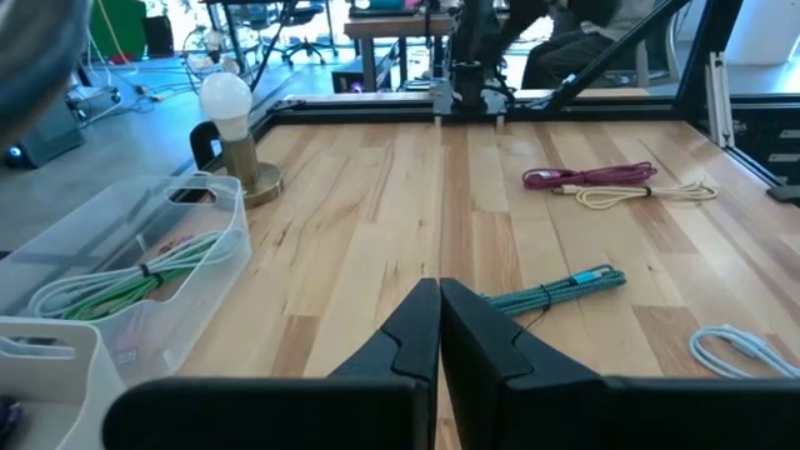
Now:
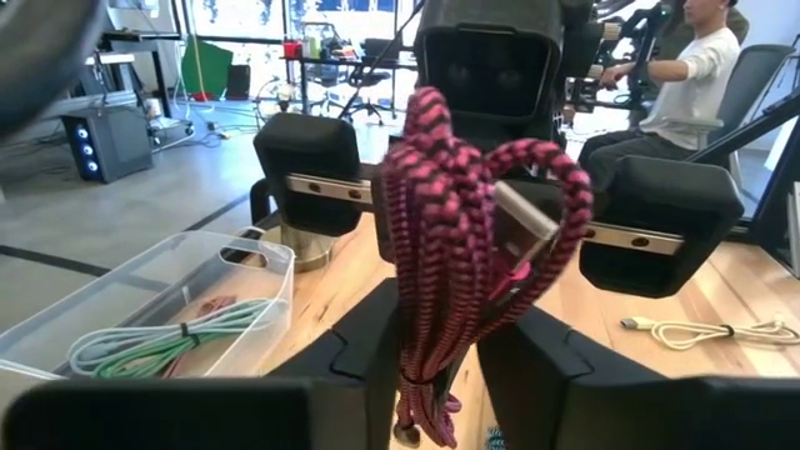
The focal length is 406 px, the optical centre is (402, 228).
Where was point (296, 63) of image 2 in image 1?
[219, 6]
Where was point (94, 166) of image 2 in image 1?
[17, 151]
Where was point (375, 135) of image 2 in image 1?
[318, 75]
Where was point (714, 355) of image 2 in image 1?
[639, 214]
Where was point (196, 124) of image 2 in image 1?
[122, 89]
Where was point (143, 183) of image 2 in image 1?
[78, 161]
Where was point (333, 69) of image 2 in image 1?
[260, 9]
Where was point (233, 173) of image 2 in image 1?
[175, 135]
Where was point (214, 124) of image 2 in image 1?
[142, 87]
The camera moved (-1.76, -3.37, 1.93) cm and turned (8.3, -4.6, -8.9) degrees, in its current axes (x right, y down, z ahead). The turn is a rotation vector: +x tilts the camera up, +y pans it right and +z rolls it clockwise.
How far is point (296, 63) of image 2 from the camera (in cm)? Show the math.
In image 1: (219, 6)
Lens distortion: small
With the camera's turn undone = (219, 6) rotated by (-8.3, 4.6, 8.9) degrees = (296, 62)
Parallax in y = 62 - 63 = -1 px, too small to triangulate
Estimated depth ≈ 422.6 cm
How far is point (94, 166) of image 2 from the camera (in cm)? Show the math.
In image 1: (17, 151)
Lens distortion: small
With the camera's turn undone = (17, 151) rotated by (-8.3, 4.6, 8.9) degrees = (93, 163)
Parallax in y = 163 - 166 = -3 px, too small to triangulate
Estimated depth ≈ 304.1 cm
